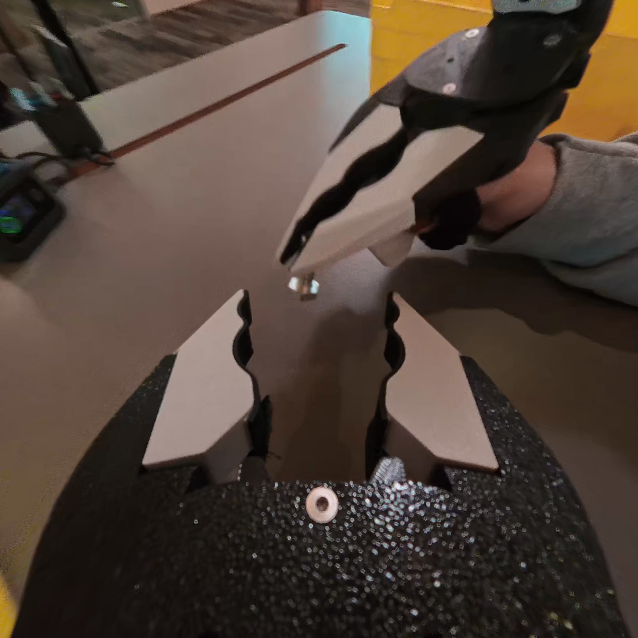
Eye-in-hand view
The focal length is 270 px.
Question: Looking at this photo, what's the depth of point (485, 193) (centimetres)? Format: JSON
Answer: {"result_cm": 15}

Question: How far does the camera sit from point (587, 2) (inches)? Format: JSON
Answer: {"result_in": 4}

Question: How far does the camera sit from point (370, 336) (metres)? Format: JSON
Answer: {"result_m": 0.19}

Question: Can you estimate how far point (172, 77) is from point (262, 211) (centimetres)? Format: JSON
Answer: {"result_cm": 37}

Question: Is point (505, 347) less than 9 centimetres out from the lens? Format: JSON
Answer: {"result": false}

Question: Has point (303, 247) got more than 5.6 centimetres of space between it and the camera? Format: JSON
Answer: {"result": true}

